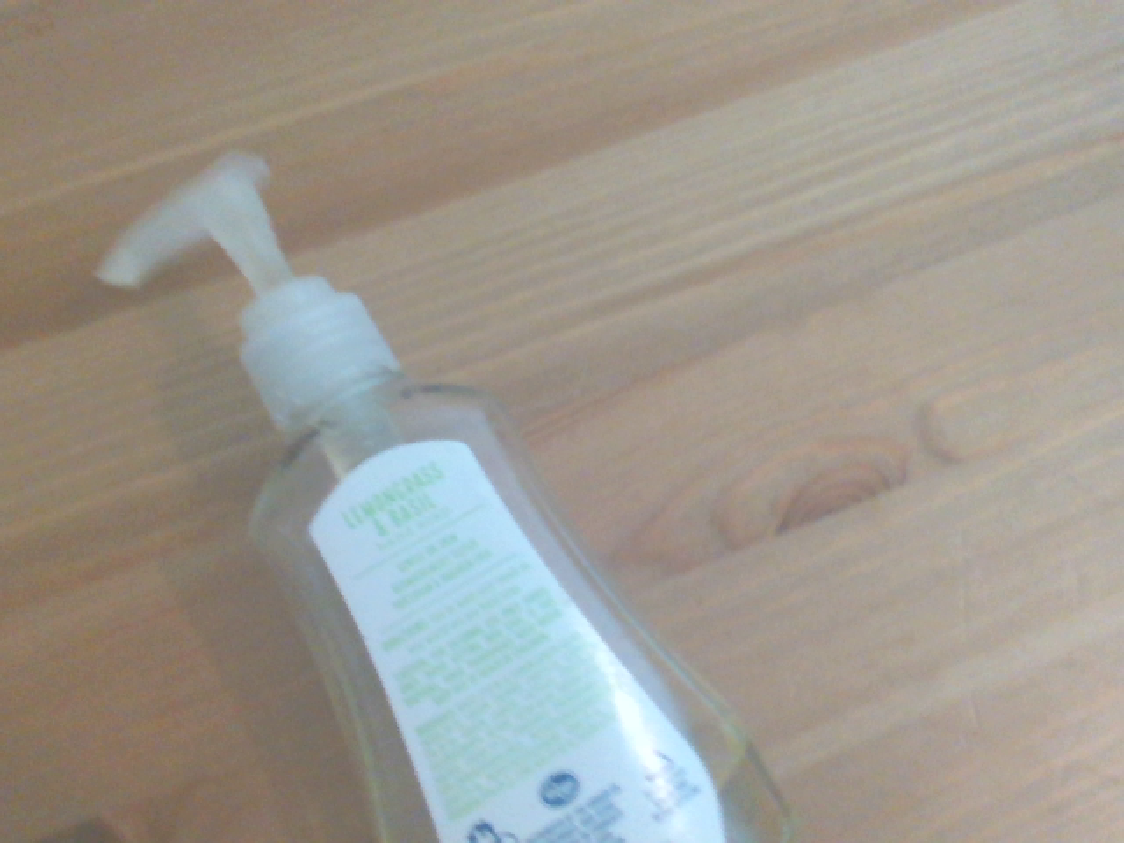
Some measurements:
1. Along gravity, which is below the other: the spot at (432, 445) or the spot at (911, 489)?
The spot at (911, 489).
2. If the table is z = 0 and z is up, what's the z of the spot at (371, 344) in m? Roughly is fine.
0.03 m.
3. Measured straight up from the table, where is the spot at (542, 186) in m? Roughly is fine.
0.00 m.
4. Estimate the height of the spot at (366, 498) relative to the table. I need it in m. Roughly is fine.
0.04 m.
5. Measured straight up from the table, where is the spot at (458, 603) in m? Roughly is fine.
0.04 m.
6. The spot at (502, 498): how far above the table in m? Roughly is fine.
0.04 m.
